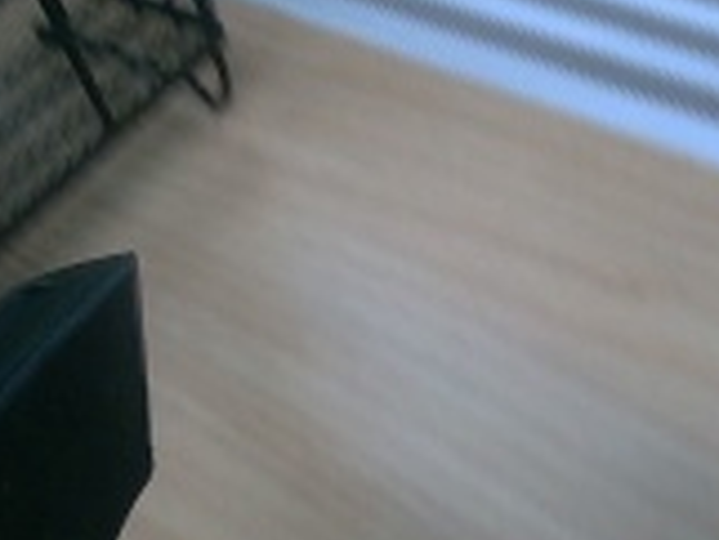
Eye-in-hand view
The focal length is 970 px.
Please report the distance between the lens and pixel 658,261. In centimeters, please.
22.6
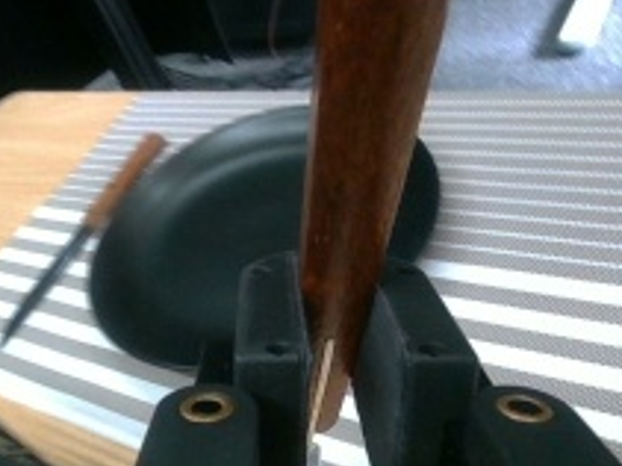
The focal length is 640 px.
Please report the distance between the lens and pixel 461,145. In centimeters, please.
40.9
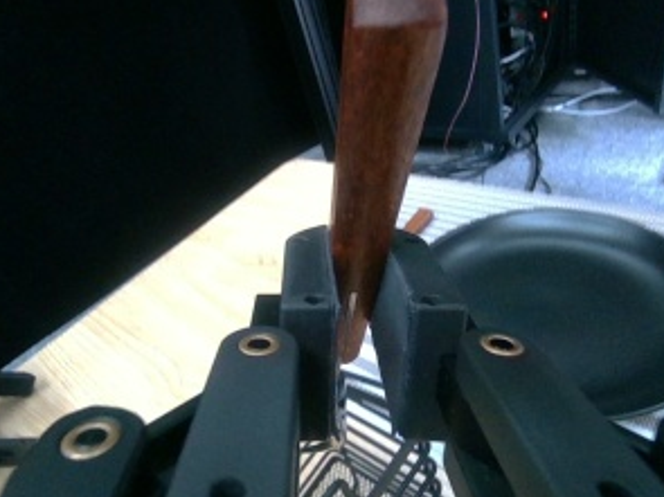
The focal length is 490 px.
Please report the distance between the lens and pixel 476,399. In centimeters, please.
6.6
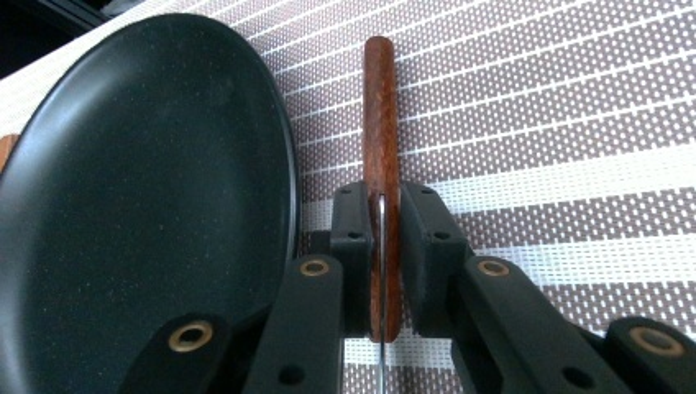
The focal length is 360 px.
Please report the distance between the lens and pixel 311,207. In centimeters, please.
13.7
